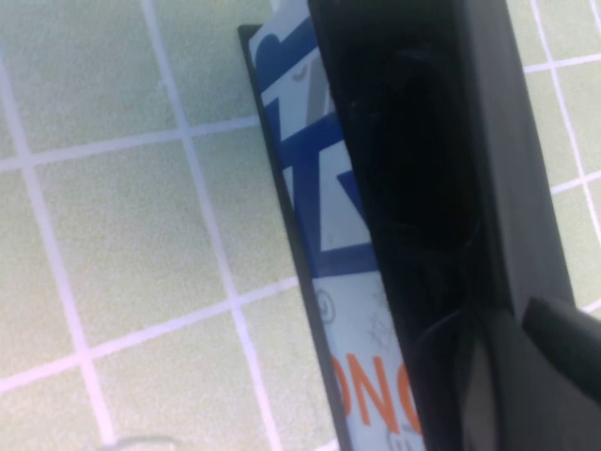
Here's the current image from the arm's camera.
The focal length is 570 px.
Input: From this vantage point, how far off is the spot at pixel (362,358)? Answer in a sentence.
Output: The spot at pixel (362,358) sits about 14.4 cm away.
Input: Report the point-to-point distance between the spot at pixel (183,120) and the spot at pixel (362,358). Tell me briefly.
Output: Just about 7.6 cm.
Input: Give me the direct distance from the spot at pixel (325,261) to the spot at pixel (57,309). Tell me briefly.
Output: Estimated: 6.6 cm.
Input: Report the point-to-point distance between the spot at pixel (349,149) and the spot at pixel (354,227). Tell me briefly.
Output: Roughly 1.9 cm in a straight line.
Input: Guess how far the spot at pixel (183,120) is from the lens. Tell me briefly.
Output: 14.8 cm from the camera.
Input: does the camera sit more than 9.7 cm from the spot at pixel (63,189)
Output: yes
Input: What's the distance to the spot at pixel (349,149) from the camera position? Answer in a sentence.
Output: That's 13.4 cm.
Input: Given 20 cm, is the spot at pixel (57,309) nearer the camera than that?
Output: yes
